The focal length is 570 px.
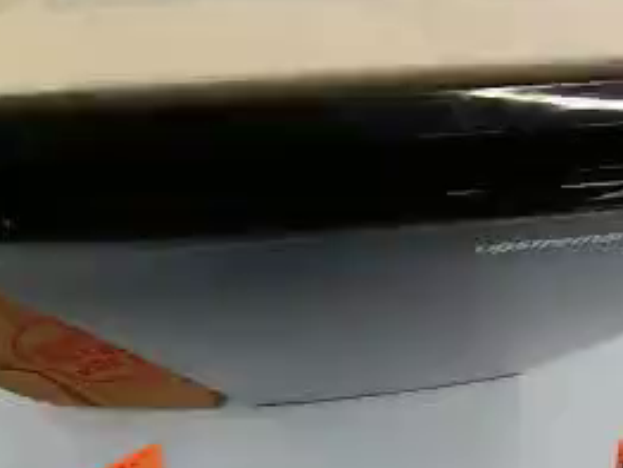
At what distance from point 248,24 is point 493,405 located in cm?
85.9

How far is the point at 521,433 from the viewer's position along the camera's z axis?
887 mm

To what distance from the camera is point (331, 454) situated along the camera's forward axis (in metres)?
0.893

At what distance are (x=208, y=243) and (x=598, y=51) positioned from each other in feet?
0.484

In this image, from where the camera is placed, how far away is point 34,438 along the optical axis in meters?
0.927

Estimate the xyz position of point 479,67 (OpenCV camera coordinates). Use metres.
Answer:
(0.055, -0.053, 0.193)

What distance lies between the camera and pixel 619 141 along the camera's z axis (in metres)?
0.192

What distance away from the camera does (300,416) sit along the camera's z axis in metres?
0.919

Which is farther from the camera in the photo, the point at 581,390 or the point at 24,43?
the point at 581,390

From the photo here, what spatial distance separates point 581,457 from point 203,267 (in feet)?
2.902

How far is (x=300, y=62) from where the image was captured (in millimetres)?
193

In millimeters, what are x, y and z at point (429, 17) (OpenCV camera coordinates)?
(40, -70, 198)

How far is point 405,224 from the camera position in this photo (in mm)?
205

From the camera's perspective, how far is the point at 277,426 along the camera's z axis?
914 millimetres

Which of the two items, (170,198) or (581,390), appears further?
(581,390)

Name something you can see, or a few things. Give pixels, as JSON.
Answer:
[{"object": "fridge door", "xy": [315, 312]}]

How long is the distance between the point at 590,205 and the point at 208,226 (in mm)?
138
